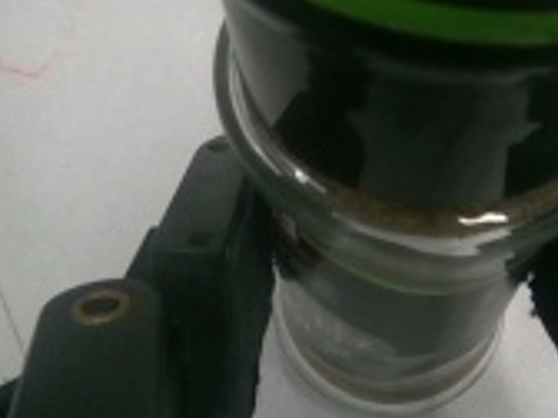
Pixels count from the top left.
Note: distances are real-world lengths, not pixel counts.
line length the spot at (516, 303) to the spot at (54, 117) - 10.6 cm
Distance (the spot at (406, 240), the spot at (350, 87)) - 1.6 cm
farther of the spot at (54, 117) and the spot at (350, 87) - the spot at (54, 117)
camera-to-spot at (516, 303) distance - 13.5 cm
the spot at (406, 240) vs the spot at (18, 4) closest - the spot at (406, 240)
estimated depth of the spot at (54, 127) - 16.4 cm
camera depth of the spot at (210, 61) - 16.9 cm
